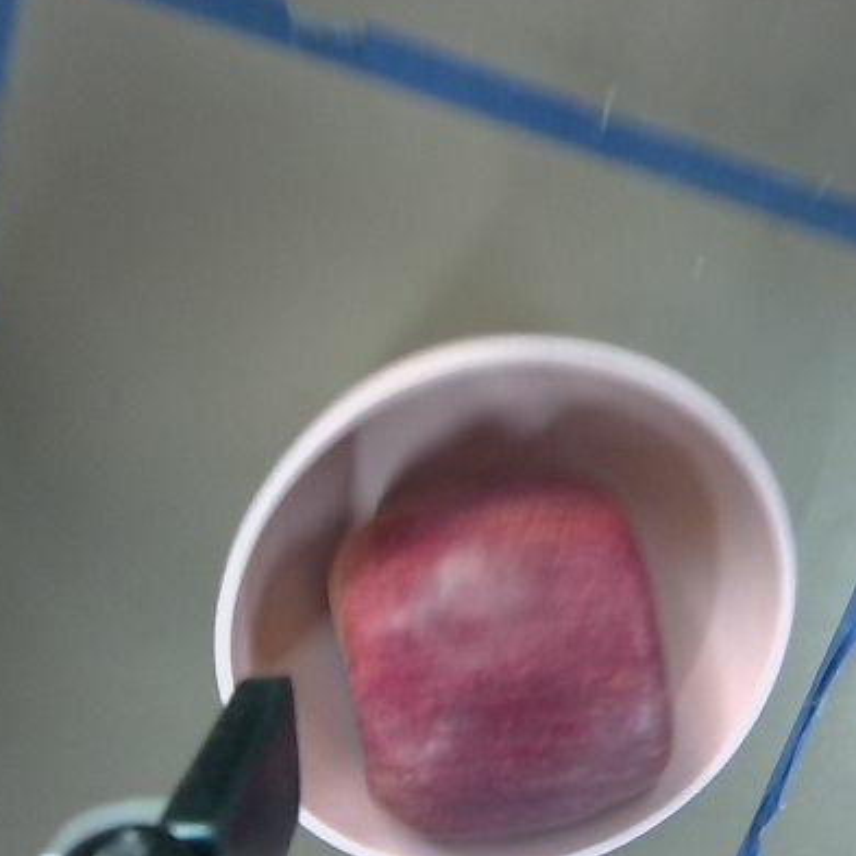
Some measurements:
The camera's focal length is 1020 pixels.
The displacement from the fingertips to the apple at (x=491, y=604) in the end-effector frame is 0.019 m left, 0.003 m up and 0.035 m forward.
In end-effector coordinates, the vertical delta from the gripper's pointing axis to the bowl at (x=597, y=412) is 0.031 m up.
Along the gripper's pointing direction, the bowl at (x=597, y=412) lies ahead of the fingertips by 0.086 m.
